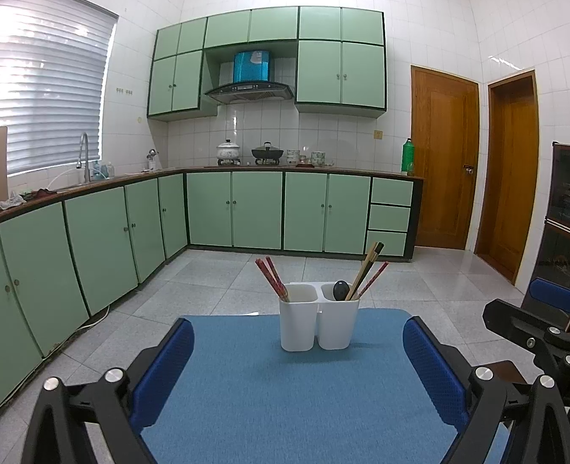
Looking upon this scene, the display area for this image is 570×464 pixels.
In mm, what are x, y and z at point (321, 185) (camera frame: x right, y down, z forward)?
(297, -389, 2116)

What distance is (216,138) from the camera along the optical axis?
2.639 m

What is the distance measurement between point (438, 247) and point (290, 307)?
2.813m

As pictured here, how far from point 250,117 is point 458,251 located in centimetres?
275.1

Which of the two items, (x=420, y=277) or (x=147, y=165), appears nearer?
(x=420, y=277)

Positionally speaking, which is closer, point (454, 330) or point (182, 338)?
point (182, 338)

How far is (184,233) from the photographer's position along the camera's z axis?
2.337 m

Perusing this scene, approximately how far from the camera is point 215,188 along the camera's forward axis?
2.253 metres

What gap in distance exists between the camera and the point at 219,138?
2.634 m

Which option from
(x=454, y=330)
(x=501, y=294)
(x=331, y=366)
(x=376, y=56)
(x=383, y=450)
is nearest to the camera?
(x=383, y=450)

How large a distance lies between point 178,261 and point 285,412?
2030 millimetres

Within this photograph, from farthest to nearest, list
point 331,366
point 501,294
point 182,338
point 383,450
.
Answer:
point 501,294 → point 331,366 → point 383,450 → point 182,338

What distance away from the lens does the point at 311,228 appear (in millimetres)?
2238

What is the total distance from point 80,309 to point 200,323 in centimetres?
111.0

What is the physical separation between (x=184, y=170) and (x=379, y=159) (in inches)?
75.56

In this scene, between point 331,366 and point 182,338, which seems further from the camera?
point 331,366

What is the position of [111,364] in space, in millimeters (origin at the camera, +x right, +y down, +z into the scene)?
(-848, 617, 925)

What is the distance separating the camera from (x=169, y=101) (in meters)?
2.166

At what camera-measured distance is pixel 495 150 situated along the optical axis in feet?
6.843

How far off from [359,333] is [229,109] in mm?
2644

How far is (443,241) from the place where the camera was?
8.563 ft

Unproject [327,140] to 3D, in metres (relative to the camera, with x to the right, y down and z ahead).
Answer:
(0.418, -0.929, 2.501)

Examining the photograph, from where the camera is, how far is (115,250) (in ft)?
4.523
